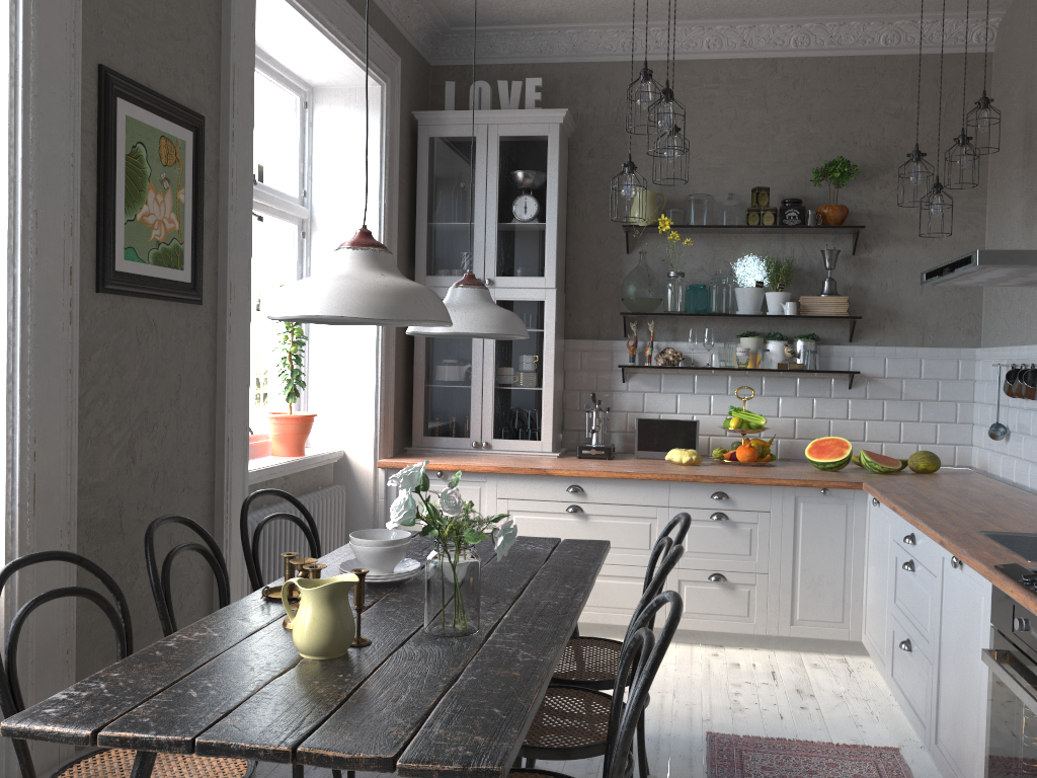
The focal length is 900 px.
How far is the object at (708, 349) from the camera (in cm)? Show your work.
Edges: (710, 327), (708, 366)
Real span ≈ 21.5 cm
Span in pixels = √((710 - 708)² + (366 - 327)²) = 39 px
Depth = focal length · real span / span in pixels = 900 · 21.5 / 39 = 496.2 cm
